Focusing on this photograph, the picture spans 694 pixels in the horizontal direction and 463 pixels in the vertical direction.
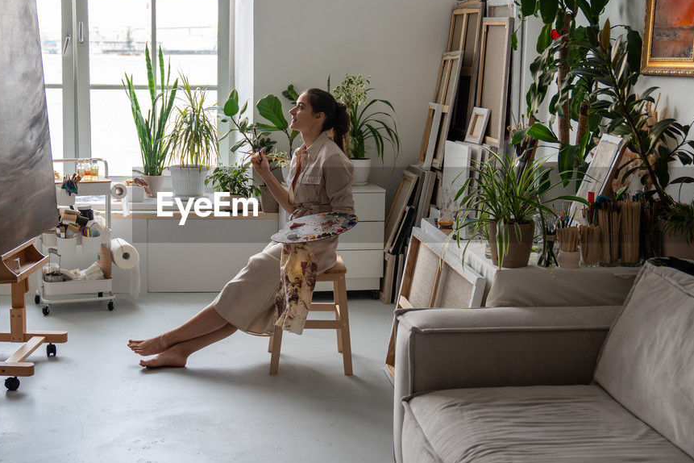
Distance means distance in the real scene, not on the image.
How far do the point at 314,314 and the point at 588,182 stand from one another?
2069 millimetres

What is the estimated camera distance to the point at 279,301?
3711mm

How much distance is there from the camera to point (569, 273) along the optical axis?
113 inches

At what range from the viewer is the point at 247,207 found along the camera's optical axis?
519 centimetres

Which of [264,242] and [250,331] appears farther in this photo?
[264,242]

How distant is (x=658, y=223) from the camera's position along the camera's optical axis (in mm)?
2870

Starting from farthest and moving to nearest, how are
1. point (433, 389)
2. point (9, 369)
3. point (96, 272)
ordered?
1. point (96, 272)
2. point (9, 369)
3. point (433, 389)

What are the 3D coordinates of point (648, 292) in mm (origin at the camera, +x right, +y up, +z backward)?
(886, -178, -2575)

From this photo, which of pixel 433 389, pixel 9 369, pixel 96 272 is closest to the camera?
pixel 433 389

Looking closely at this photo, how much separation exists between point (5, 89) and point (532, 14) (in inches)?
81.0

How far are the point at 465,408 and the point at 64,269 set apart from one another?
3.18 metres

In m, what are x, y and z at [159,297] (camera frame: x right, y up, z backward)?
(-1.11, -0.39, -4.99)

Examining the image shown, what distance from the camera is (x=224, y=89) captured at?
5.57m

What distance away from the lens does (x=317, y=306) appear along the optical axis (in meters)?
3.85

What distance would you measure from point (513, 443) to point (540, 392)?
0.40 m

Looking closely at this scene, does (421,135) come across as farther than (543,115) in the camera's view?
Yes

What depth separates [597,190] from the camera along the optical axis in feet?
10.1

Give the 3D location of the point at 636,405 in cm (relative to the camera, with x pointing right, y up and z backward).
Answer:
(79, -47, -239)

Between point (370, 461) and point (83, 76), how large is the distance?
3461mm

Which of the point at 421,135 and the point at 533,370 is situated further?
the point at 421,135

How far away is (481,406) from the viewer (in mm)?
2411

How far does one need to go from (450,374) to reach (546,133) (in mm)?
1130

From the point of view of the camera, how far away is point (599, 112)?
298cm
